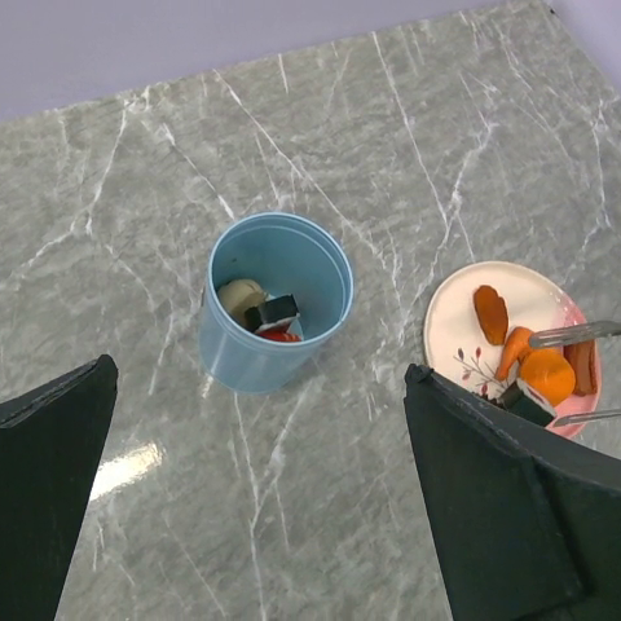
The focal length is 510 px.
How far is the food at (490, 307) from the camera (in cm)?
55.2
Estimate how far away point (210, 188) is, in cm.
55.6
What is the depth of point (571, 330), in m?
0.567
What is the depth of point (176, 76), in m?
0.602
